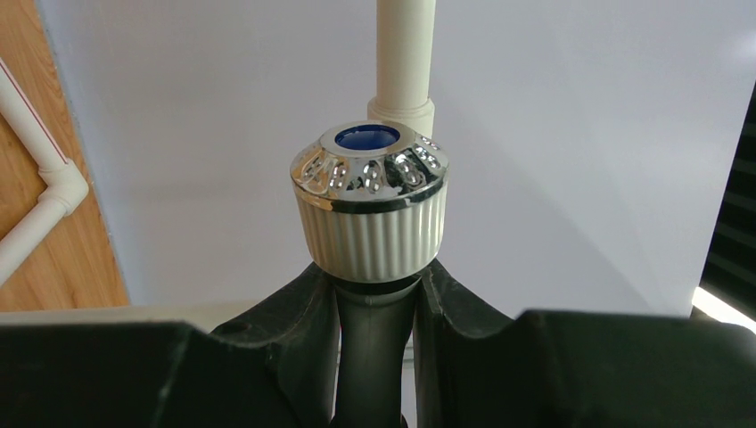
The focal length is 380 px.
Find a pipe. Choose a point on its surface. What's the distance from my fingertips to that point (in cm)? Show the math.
Where the fingertips would meet: at (359, 258), depth ≈ 14.9 cm
Pipe: at (400, 104), depth ≈ 19.2 cm
Ahead = object depth − fingertip depth = 19.2 − 14.9 = 4.3 cm
Right of the fingertips ≈ 1.9 cm
Down from the fingertips ≈ -7.2 cm
Straight-line distance = √(ahead² + right² + down²) = √(4.3² + 1.9² + (-7.2)²) = 8.6 cm
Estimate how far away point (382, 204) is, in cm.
8.7
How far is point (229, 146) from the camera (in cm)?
53.2
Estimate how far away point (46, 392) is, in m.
0.03
